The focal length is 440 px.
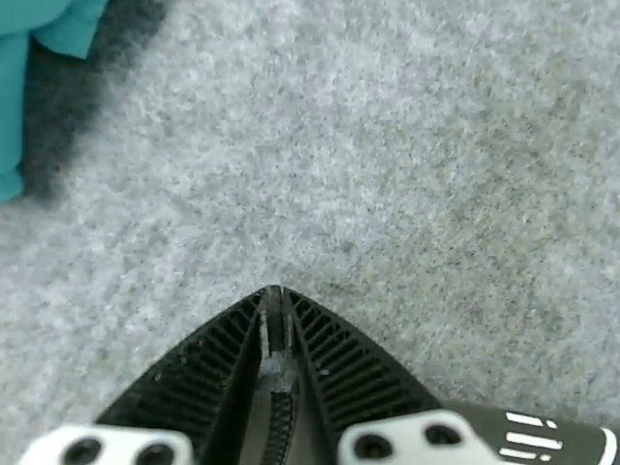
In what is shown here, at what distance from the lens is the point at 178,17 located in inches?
5.06

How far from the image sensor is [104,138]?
12.8cm

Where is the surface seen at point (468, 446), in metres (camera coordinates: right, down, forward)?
(0.027, 0.035, 0.071)

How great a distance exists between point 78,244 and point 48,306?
0.02 meters

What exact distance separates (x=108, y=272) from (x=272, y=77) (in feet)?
0.25

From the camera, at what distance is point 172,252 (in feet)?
0.43

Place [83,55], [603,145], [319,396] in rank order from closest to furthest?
[319,396], [83,55], [603,145]

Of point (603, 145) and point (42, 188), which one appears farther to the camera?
point (603, 145)

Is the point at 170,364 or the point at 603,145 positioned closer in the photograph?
the point at 170,364

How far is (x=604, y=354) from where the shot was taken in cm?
15.1

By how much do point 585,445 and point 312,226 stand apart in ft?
0.36

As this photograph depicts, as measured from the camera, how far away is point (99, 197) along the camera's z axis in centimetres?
12.8

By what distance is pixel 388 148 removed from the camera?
138 millimetres

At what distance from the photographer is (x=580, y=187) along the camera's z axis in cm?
14.7

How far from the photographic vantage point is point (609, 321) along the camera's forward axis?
0.493ft

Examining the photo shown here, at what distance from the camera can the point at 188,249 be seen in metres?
0.13

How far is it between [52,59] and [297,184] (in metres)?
0.08

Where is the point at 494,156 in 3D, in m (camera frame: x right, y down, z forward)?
(0.063, -0.023, 0.142)

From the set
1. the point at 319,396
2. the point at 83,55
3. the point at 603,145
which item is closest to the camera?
the point at 319,396

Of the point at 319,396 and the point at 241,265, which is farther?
the point at 241,265

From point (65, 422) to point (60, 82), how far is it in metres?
0.10

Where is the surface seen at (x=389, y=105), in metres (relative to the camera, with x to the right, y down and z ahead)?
(0.028, -0.038, 0.137)

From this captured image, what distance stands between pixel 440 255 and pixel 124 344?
10.1cm
